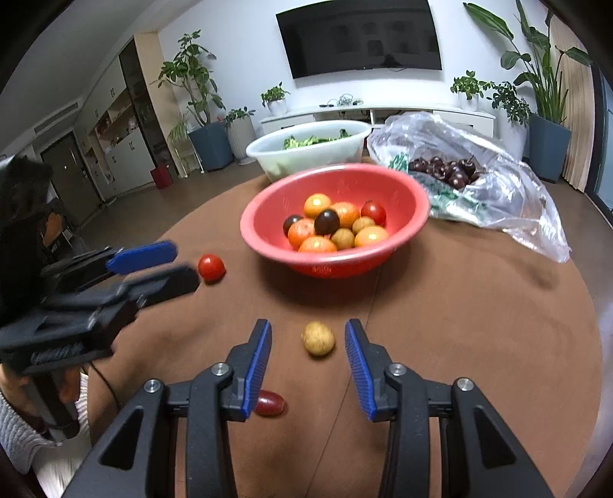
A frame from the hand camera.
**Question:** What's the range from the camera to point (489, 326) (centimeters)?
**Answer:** about 15.3 centimeters

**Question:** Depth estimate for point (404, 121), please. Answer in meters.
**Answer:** about 0.288 meters

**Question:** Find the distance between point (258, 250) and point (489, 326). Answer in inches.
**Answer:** about 8.4 inches

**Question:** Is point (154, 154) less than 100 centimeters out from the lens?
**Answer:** no

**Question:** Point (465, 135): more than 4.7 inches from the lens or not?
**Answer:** yes

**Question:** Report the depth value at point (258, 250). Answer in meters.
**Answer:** about 0.194 meters

